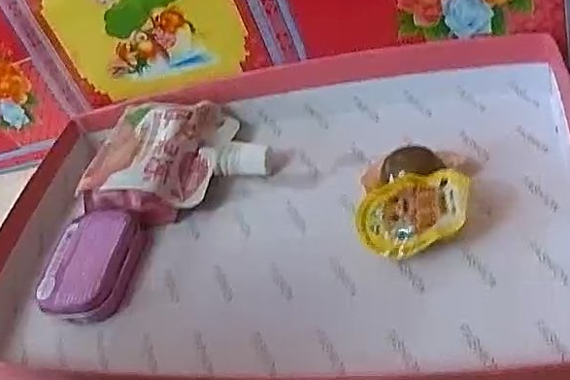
Suppose someone rolled the yellow packet at (413,211) directly at the pink pouch. Would it head toward the left or right of the photo?
(A) right
(B) left
Answer:
B
Would 'it's to the right of the yellow packet at (413,211)' be a correct hint for locating the pink pouch in this photo?
(A) no
(B) yes
Answer:
A
